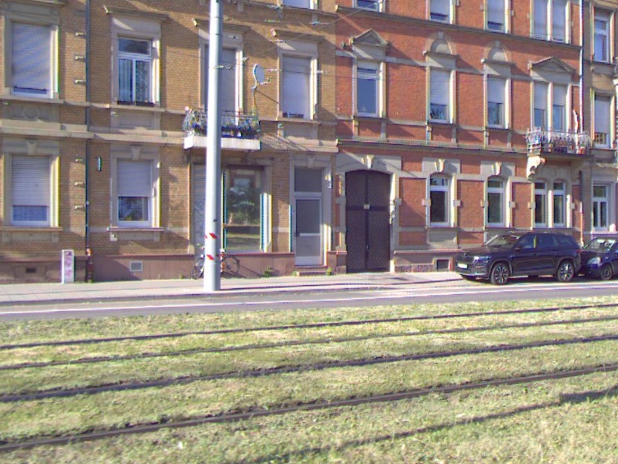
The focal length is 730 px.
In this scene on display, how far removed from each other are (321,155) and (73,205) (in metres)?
8.46

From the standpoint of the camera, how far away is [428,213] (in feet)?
111

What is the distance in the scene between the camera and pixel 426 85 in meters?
27.6

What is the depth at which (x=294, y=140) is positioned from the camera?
24939mm

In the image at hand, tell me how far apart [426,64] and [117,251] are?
13.4 m

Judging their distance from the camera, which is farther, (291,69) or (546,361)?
(291,69)

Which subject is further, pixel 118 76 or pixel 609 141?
pixel 609 141

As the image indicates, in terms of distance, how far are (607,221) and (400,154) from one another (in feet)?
36.9

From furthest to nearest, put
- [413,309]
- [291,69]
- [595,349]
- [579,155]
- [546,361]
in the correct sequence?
[579,155] > [291,69] > [413,309] > [595,349] > [546,361]

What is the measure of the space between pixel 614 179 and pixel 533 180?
139 inches

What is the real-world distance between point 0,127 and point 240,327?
13943 millimetres

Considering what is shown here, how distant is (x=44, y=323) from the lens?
11.2 meters

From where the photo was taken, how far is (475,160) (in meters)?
28.7

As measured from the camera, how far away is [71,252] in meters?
21.8

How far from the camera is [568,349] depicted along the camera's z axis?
7.99m

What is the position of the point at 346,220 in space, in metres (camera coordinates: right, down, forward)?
(1.38, -0.40, 26.36)

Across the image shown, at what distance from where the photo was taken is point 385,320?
34.6ft

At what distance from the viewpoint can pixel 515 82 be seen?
29.6m

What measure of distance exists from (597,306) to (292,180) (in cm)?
1434

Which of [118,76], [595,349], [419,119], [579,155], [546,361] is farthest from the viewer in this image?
[579,155]

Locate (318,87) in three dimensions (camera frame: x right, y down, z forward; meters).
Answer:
(0.35, -4.88, 25.53)

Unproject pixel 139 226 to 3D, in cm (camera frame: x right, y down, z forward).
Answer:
(-523, -15, 2283)

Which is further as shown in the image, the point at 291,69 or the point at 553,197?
the point at 553,197
